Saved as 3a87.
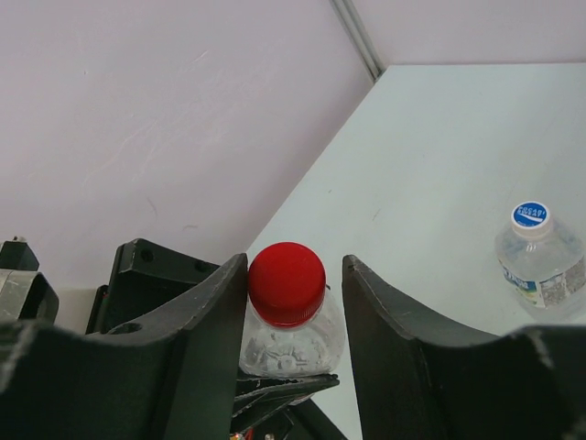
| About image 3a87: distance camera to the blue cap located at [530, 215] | 11.9 in |
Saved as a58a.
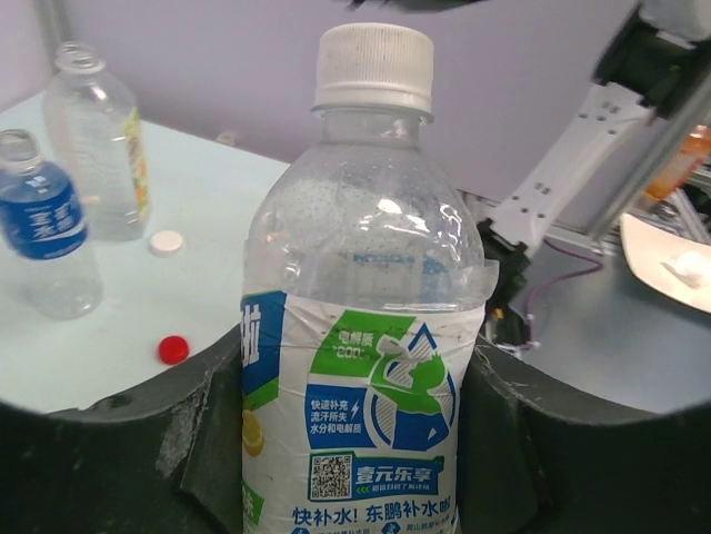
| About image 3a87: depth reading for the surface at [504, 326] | 17.4 in |
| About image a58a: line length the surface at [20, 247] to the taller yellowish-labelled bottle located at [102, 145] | 5.6 in |
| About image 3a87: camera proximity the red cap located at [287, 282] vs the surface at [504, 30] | the red cap located at [287, 282] |
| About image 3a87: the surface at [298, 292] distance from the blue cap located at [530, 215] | 10.3 in |
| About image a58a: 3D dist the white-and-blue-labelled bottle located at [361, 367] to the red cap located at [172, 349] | 16.8 in |
